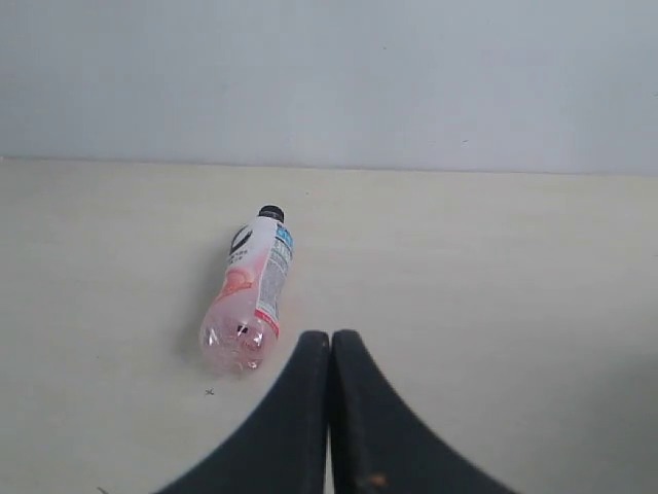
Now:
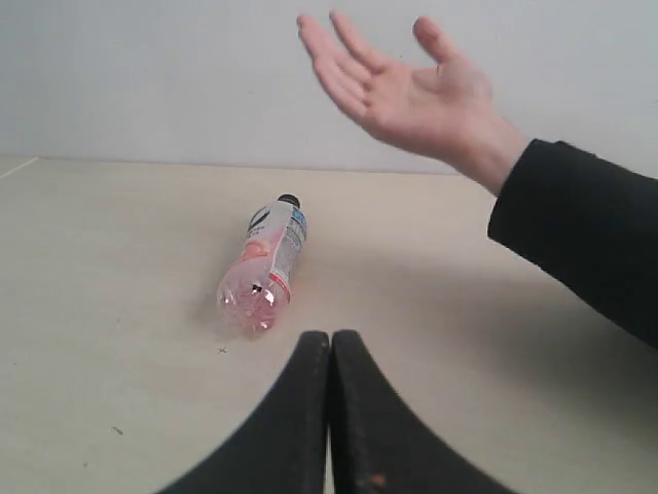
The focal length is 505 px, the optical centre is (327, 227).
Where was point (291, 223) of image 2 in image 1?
[275, 244]
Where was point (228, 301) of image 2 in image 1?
[213, 341]
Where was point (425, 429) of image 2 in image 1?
on the gripper
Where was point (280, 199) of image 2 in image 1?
[262, 213]
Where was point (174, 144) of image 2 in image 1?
[146, 144]
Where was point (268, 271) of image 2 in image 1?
[254, 307]
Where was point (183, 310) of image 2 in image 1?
[165, 343]
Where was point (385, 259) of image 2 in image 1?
[377, 275]
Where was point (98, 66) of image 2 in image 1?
[57, 64]
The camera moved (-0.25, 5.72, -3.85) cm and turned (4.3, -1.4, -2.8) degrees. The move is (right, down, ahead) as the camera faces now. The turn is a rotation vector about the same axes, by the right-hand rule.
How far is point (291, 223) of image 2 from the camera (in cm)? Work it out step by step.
Match in image 1: (275, 244)
Lens distortion: small
With the camera's turn undone = (275, 244) rotated by (-4.3, 1.4, 2.8) degrees = (286, 280)
Shift in y = 280 - 223 = 57 px
Pixels from centre = 280 - 227 = 53 px
Depth = (focal length * move down - pixels from centre * move ahead) / shift = (505 * 5.72 - 53 * (-3.85)) / 57 = (2888.6 - (-204.05)) / 57 = 3092.65 / 57 = 54.3 cm
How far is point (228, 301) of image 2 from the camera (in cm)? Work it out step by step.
Match in image 1: (213, 341)
Lens distortion: small
With the camera's turn undone = (213, 341) rotated by (-4.3, 1.4, 2.8) degrees = (217, 375)
Shift in y = 375 - 301 = 74 px
Pixels from centre = 375 - 227 = 148 px
Depth = (focal length * move down - pixels from centre * move ahead) / shift = (505 * 5.72 - 148 * (-3.85)) / 74 = (2888.6 - (-569.8)) / 74 = 3458.4 / 74 = 46.7 cm
